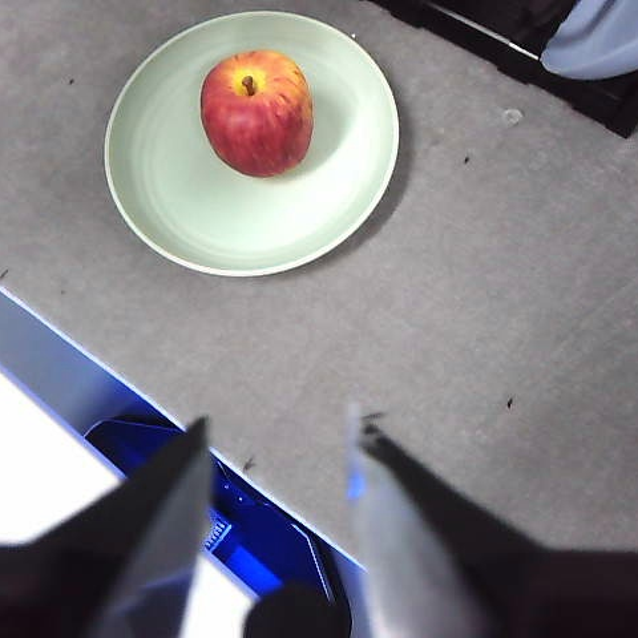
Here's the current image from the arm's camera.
The apple measures 0.068 meters across.
The camera sees the green plate at a depth of 0.414 meters.
From where the picture was taken, the apple is about 0.361 meters away.
The vector from the green plate at <215, 219> to the apple at <254, 96> has a length of 0.089 meters.
